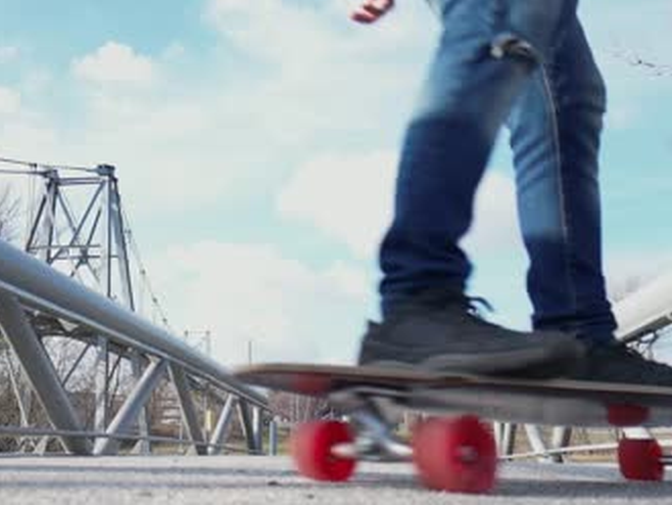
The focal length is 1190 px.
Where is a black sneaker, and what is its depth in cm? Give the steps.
Pixel: (464, 342)
Endpoints: (368, 330), (583, 356)
Size in the image = sqrt((583 - 368)^2 + (356 - 330)^2) = 217 px
Real size ≈ 24.0 cm
Depth = focal length * real size / size in the image = 1190 * 24.0 / 217 = 131.6 cm
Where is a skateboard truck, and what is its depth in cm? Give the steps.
Pixel: (372, 436)
Endpoints: (350, 414), (409, 458)
Size in the image = sqrt((409 - 350)^2 + (458 - 414)^2) = 74 px
Real size ≈ 8.5 cm
Depth = focal length * real size / size in the image = 1190 * 8.5 / 74 = 136.7 cm
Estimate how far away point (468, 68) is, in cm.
140.9
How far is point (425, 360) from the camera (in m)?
1.316
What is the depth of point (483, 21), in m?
1.418
